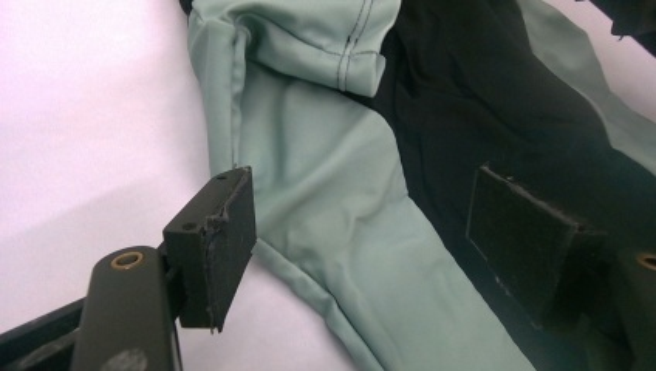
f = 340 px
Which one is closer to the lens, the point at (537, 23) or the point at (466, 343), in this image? the point at (466, 343)
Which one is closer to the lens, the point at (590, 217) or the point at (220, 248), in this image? the point at (220, 248)
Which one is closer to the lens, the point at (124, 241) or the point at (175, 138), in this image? the point at (124, 241)
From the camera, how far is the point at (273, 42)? 13.4 cm
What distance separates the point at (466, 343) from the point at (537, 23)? 24.3 cm
